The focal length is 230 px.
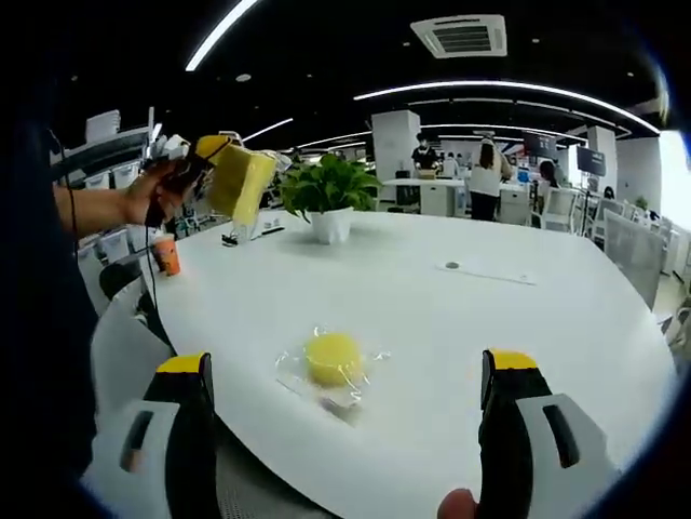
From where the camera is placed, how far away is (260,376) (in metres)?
0.300

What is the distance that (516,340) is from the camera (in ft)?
0.956

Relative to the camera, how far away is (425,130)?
5728 millimetres

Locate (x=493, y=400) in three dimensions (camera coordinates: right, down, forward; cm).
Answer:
(5.7, 5.6, 6.1)

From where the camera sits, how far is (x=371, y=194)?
0.855m

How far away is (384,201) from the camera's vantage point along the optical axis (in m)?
4.835

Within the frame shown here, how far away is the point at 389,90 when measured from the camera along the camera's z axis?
131.30 inches

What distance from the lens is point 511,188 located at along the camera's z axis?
7.720 feet

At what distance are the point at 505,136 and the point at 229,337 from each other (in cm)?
777.8

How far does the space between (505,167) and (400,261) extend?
2467 mm

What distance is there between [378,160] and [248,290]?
218.33 inches

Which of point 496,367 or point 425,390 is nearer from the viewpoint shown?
point 496,367

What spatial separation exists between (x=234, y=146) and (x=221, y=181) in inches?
1.83

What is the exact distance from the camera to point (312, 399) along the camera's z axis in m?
0.261

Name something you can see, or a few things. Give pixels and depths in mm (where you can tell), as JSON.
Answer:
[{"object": "round yellow silicone block", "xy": [333, 358], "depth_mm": 284}, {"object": "potted plant", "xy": [329, 195], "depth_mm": 733}, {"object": "white desk", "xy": [518, 323], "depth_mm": 324}, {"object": "clear crinkled wrapper", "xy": [323, 381]}, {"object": "small orange cup", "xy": [165, 254], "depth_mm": 672}]

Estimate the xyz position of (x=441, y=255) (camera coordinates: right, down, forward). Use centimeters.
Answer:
(28.3, 0.1, 65.1)

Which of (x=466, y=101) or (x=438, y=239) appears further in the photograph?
(x=466, y=101)

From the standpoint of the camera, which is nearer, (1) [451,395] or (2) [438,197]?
(1) [451,395]
